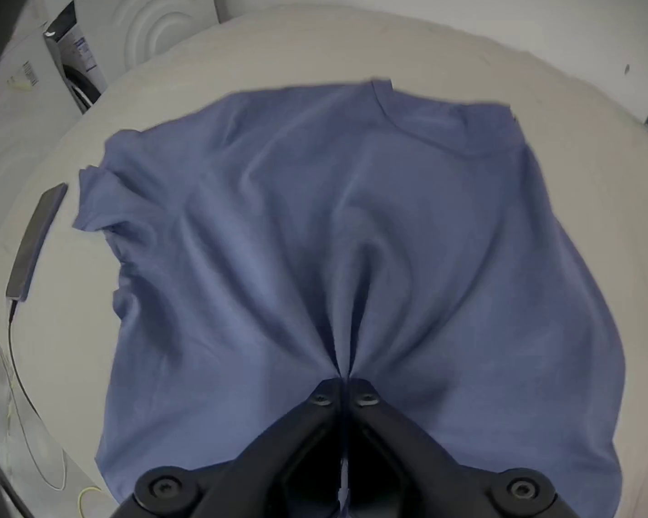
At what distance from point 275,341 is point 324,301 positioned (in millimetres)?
39

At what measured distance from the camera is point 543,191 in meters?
0.16

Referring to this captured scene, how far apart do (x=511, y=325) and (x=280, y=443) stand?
0.537 ft

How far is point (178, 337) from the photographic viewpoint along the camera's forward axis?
0.530ft

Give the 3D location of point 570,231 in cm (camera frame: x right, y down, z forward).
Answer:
(22.2, -2.8, 16.1)

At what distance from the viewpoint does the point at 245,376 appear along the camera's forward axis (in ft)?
0.48

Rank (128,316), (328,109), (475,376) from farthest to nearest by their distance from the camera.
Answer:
(328,109)
(128,316)
(475,376)

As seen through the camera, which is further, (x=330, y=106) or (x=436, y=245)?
(x=330, y=106)

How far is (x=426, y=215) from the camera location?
171 millimetres

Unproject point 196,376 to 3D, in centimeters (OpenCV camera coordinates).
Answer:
(-8.9, 7.9, 15.3)

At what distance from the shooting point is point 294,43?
348mm

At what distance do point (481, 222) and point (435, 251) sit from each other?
48 millimetres

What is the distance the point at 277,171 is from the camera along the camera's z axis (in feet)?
0.61

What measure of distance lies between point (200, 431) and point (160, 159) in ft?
0.77

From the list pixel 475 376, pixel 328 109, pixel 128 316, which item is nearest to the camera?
pixel 475 376

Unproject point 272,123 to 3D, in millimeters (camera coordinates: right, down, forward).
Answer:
(-47, -120, 207)

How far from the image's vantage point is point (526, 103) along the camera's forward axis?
0.26 metres

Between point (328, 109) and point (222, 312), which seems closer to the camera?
point (222, 312)

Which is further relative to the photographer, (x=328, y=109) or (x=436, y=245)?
(x=328, y=109)

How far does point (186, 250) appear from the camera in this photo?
0.17m

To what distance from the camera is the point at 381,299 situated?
0.487 ft

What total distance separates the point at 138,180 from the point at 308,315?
0.21 metres

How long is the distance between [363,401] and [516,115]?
371mm
